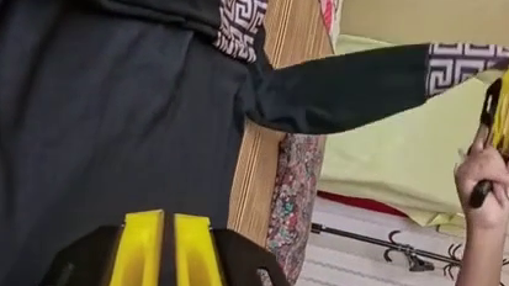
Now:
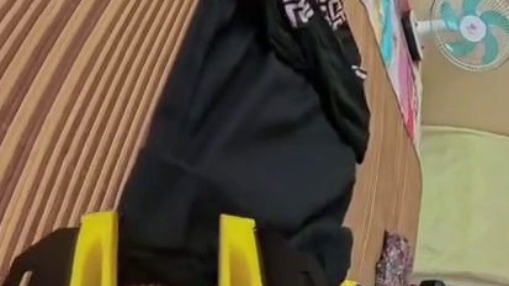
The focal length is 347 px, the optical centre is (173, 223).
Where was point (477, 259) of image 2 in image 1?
[389, 169]
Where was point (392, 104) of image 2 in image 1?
out of view
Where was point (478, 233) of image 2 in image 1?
[392, 144]
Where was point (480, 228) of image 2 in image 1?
[393, 139]
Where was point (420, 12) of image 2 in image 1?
out of view
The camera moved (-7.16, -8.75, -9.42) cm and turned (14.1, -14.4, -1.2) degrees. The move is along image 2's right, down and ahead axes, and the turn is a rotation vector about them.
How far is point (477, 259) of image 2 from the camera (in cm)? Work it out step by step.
Match in image 1: (389, 169)
Lens distortion: too large to triangulate
Estimated depth ≈ 148.6 cm
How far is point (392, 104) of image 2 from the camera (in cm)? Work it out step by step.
Match in image 1: out of view, so can't triangulate
Estimated depth ≈ 83.6 cm
